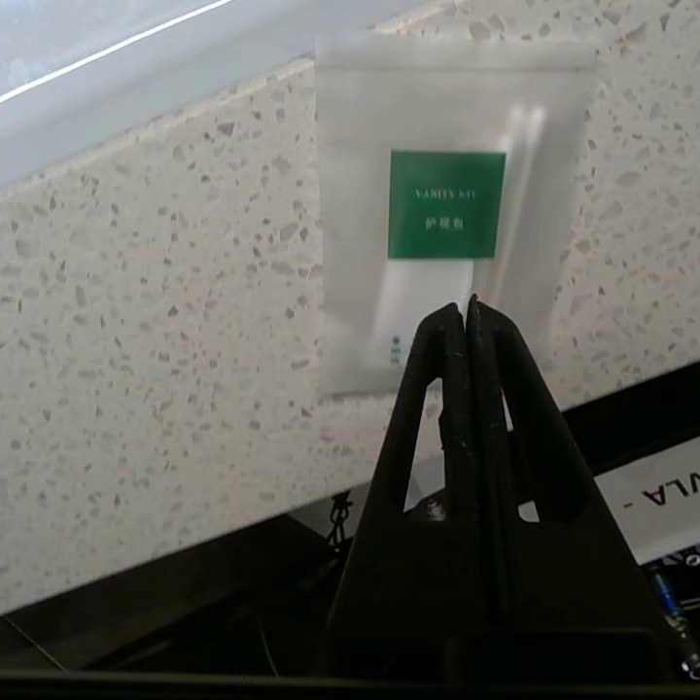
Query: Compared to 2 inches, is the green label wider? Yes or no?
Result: no
